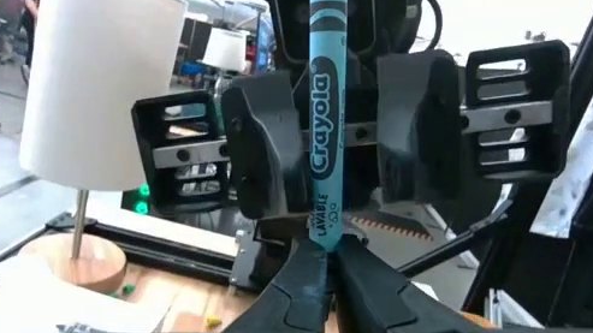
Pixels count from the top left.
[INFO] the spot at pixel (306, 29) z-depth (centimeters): 18.7
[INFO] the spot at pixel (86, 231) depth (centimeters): 67.5
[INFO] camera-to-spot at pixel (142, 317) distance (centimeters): 44.7
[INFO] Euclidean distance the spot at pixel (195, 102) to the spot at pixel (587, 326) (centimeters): 81.4
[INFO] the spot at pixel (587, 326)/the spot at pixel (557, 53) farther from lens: spot at pixel (587, 326)
